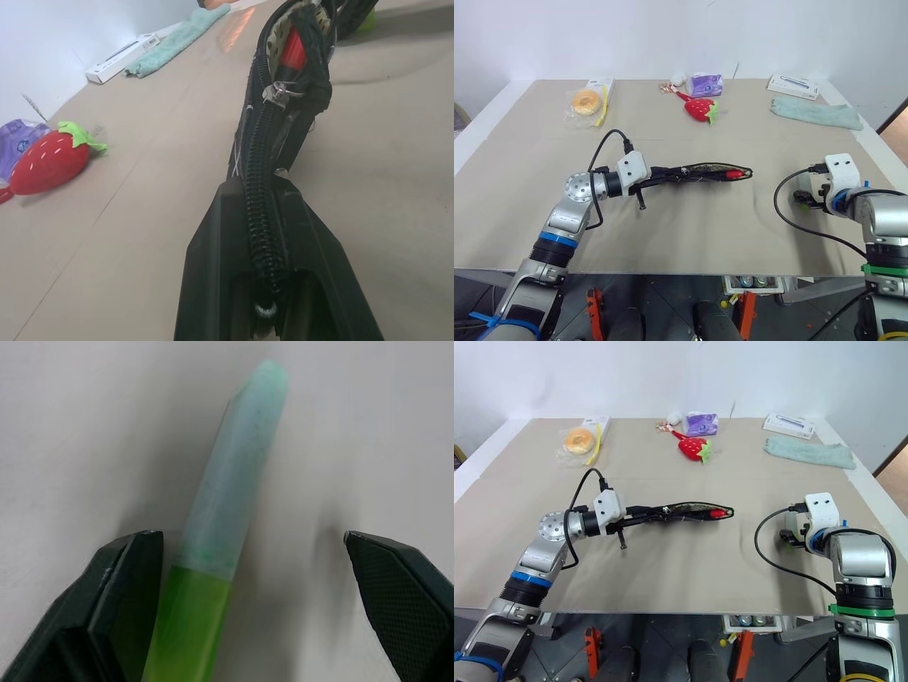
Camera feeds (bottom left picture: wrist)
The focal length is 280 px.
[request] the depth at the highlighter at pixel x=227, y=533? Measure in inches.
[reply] 3.4 inches.
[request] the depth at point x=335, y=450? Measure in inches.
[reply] 4.7 inches.
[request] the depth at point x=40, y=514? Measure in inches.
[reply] 3.7 inches.
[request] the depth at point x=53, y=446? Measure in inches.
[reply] 3.9 inches.
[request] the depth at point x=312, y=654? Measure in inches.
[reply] 3.9 inches.
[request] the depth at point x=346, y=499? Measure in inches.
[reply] 4.5 inches.
